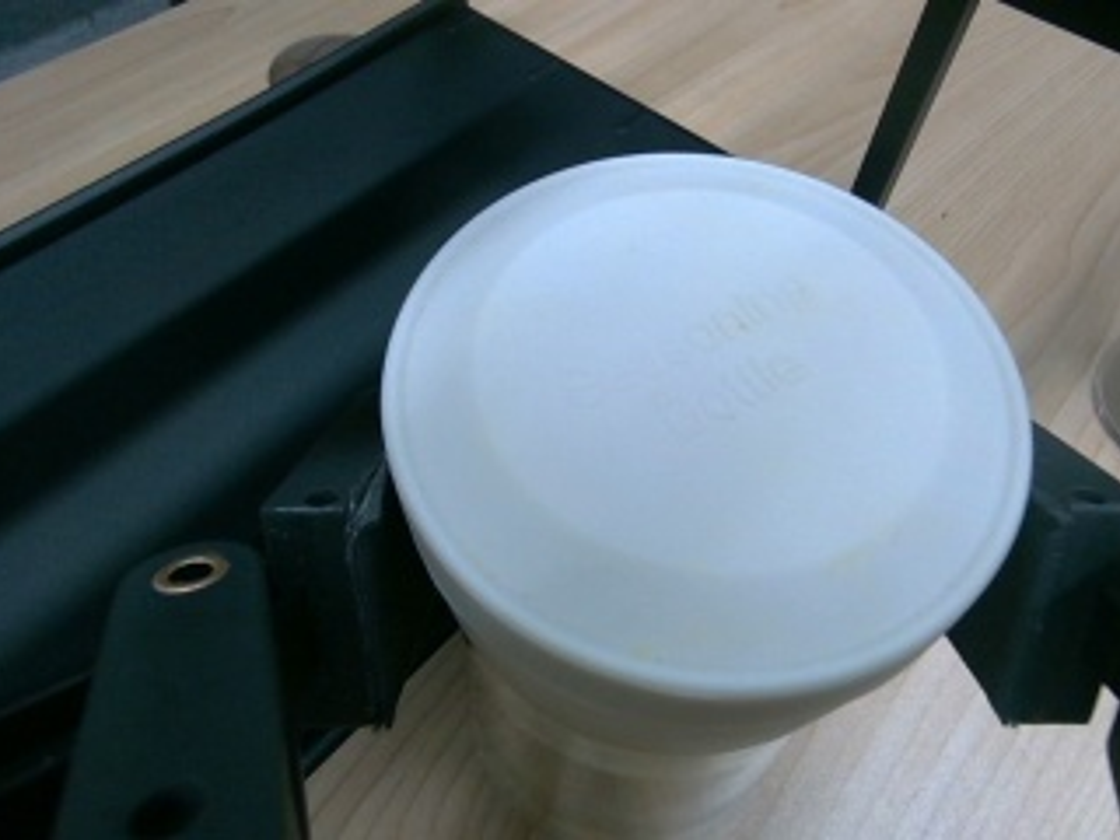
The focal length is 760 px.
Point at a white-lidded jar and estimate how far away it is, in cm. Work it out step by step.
Position in the image: (708, 435)
Edge pixels: (492, 207), (862, 690)
Size in the image = √((862 - 492)² + (690 - 207)²) = 608 px
True size ≈ 6.1 cm
Depth = focal length · true size / size in the image = 760 · 6.1 / 608 = 7.6 cm
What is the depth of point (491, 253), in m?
0.08
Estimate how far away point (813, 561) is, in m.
0.07
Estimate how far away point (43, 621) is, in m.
0.18
